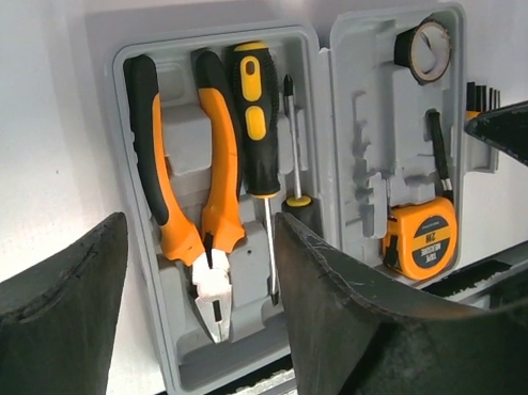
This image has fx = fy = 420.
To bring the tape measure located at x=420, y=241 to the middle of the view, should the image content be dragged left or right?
left
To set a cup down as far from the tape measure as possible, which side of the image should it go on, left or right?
left
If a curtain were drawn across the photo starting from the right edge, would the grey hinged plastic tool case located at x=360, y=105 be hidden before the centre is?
yes
